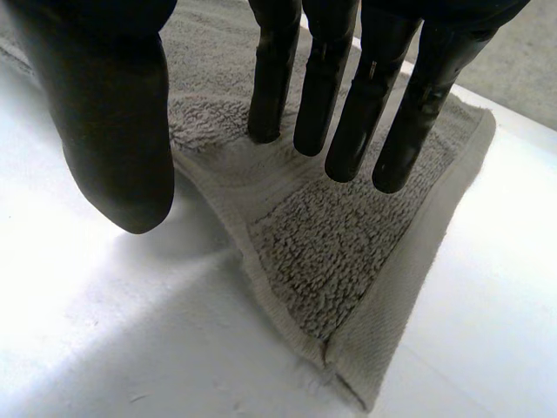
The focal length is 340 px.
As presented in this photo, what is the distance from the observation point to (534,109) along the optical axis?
50.7cm

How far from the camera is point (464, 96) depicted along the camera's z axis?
0.523 meters

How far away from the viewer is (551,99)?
0.493 metres

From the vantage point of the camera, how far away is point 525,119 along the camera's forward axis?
50.2cm
